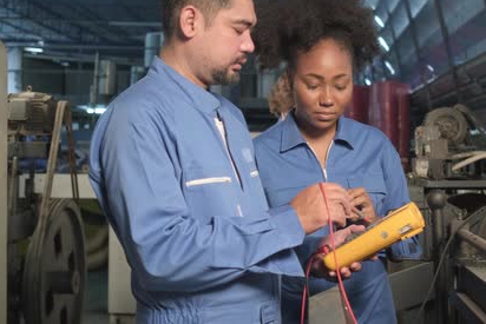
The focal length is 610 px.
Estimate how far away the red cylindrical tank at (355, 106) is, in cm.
544.9
